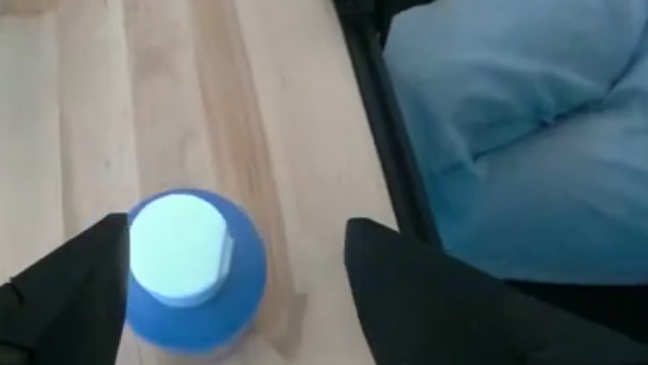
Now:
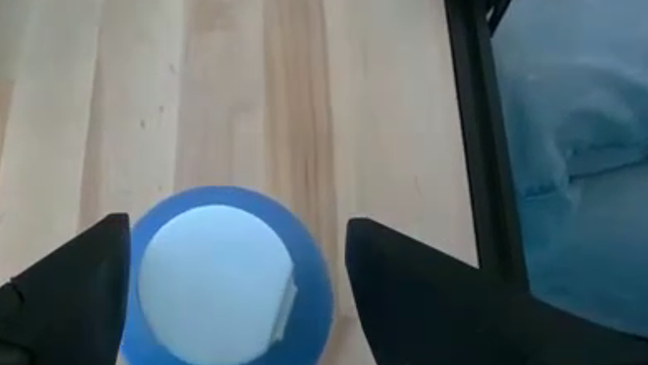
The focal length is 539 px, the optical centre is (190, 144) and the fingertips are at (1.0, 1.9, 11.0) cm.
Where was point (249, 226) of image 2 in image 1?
[198, 207]
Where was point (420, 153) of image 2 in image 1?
[339, 152]
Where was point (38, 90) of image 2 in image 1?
[12, 148]
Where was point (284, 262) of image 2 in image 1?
[223, 224]
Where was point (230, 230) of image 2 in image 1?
[185, 211]
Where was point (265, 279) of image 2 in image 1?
[212, 236]
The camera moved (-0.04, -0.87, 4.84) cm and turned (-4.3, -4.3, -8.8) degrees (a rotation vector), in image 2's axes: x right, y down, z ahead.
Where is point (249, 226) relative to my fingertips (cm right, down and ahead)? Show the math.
Match in image 1: (198, 207)
Lens distortion: small
Without the rotation = (198, 207) rotated by (4.3, 4.3, 8.8) degrees = (232, 170)
Parallax in y = 170 - 226 = -56 px
Pixels from centre = 170 - 144 = 26 px
Depth = (focal length * move down - pixels from centre * move ahead) / parallax = (539 * (-0.87) - 26 * 4.84) / (-56) = (-468.93 - 125.84) / (-56) = -594.77 / (-56) = 10.6 cm
Right of the camera = (x - centre x) * depth / focal length = (249 - 190) * 10.6 / 539 = 1.2 cm
Down from the camera = (y - centre y) * depth / focal length = (226 - 144) * 10.6 / 539 = 1.6 cm
From the fingertips = (right, down, depth) - fingertips = (1.2, 1.6, 10.6) - (1.0, 1.9, 11.0) = (0.2, -0.3, -0.4) cm
Between the fingers? yes
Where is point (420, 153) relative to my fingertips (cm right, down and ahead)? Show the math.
Match in image 1: (339, 152)
Lens distortion: small
Without the rotation = (339, 152) rotated by (4.3, 4.3, 8.8) degrees = (383, 138)
Parallax in x = 383 - 420 = -37 px
Pixels from centre = 383 - 190 = 193 px
Depth = (focal length * move right - pixels from centre * move ahead) / parallax = (539 * (-0.04) - 193 * 4.84) / (-37) = (-21.56 - 934.12) / (-37) = -955.68 / (-37) = 25.8 cm
Right of the camera = (x - centre x) * depth / focal length = (420 - 190) * 25.8 / 539 = 11.0 cm
Down from the camera = (y - centre y) * depth / focal length = (153 - 144) * 25.8 / 539 = 0.4 cm
From the fingertips = (right, down, depth) - fingertips = (11.0, 0.4, 25.8) - (1.0, 1.9, 11.0) = (10.0, -1.5, 14.8) cm
Between the fingers? no
